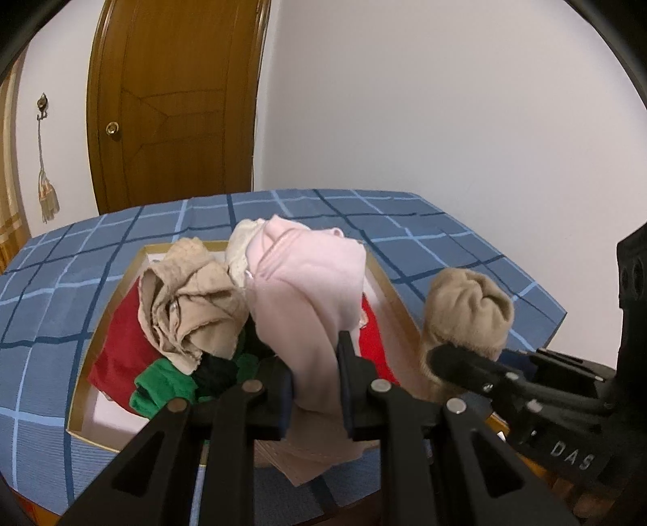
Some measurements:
<question>At which pixel can you see a blue checked bed, and how far away, in millimetres?</question>
<answer>(425,239), 458 millimetres</answer>
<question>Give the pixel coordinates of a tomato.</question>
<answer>tomato not visible</answer>
<question>What distance is the point at (397,200) from the camera at? Give it in millimetres.</question>
<answer>645</answer>
<question>From this vantage point, how far off is the point at (414,108)? Give it in millimetres.</question>
<answer>637</answer>
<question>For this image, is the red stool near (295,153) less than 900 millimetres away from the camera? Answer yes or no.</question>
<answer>no red stool in view</answer>
<question>Where in the image do you see a shallow drawer, and how far from the camera (in millimetres)?</question>
<answer>(121,283), 214 millimetres</answer>
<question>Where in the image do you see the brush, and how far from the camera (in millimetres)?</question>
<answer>can't see any brush</answer>
